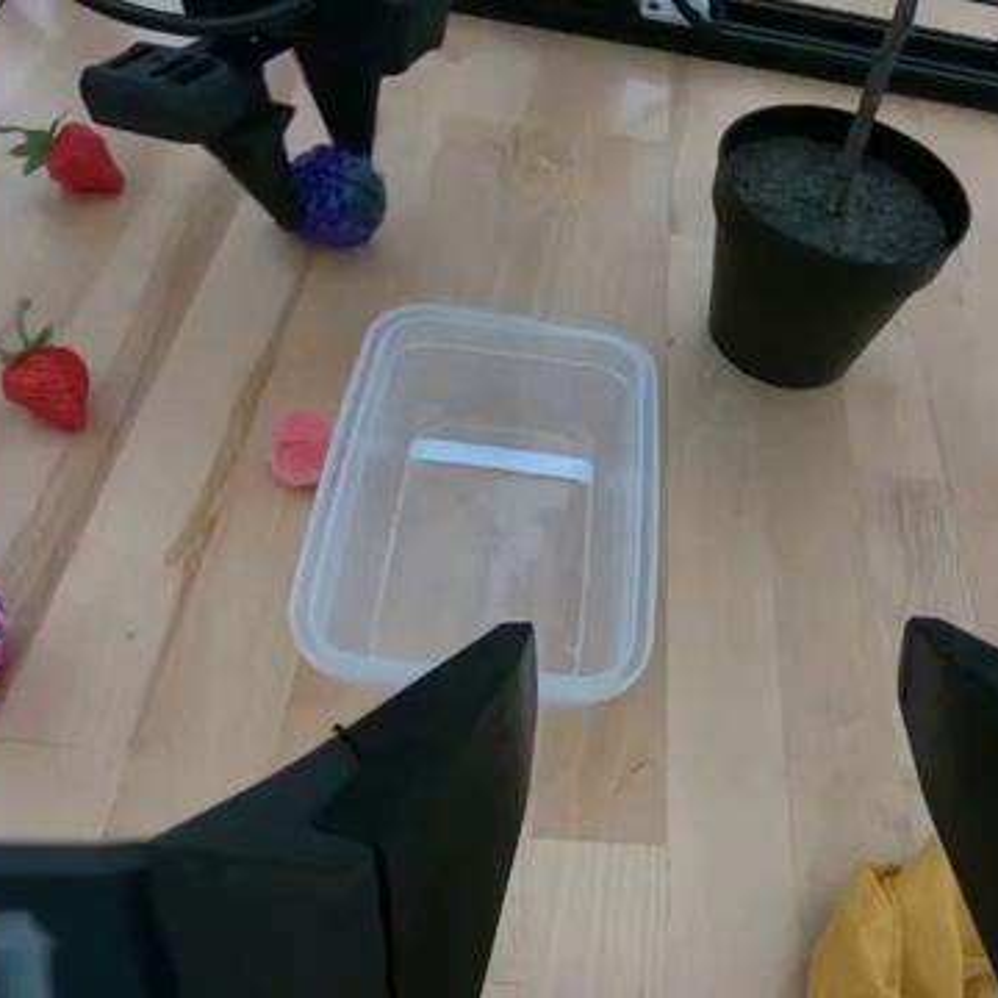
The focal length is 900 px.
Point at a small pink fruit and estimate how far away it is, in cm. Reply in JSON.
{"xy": [303, 433], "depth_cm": 37.5}
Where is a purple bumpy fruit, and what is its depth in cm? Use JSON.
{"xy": [339, 189], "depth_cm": 43.8}
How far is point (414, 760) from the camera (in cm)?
6.9
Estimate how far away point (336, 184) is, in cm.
43.7
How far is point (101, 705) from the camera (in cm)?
31.3
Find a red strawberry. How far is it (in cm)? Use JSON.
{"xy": [45, 383], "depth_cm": 36.0}
